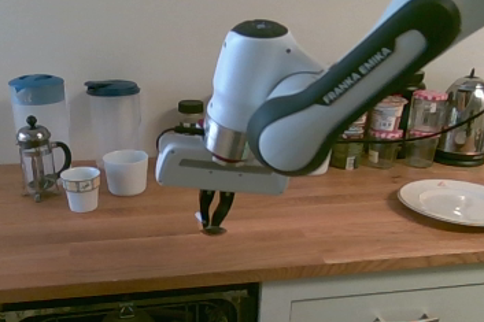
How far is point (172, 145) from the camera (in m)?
0.794
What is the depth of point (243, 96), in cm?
71.9
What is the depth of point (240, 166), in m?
0.828
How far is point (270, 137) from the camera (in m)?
0.635
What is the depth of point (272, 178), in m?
0.844
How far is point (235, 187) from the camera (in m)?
0.850
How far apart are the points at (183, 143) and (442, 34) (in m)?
0.370
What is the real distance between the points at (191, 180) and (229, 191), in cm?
6.8
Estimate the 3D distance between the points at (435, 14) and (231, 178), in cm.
37.7
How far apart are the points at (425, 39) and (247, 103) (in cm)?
24.2
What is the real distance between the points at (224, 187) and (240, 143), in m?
0.101
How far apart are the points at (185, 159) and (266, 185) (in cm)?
13.6
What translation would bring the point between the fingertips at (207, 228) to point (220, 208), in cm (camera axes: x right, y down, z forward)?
1.9, -3.1, -4.1
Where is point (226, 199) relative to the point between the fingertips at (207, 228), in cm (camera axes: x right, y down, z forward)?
2.9, -4.6, -5.3
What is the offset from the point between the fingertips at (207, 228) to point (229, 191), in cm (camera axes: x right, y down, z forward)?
3.3, -5.9, -6.4
